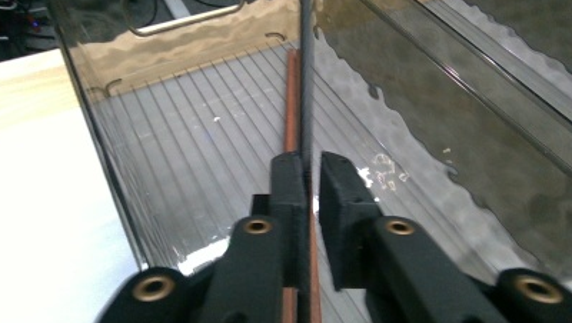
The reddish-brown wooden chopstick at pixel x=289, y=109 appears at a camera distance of 9 in.
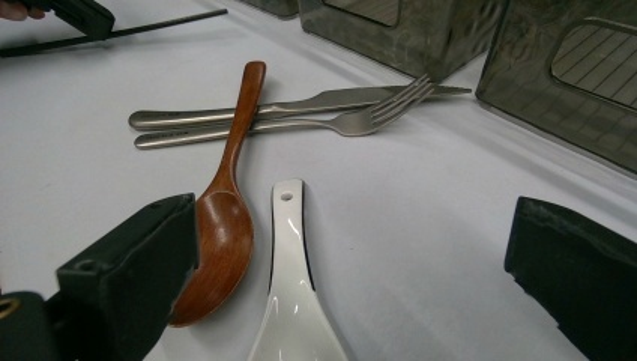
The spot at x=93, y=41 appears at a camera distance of 12 in.
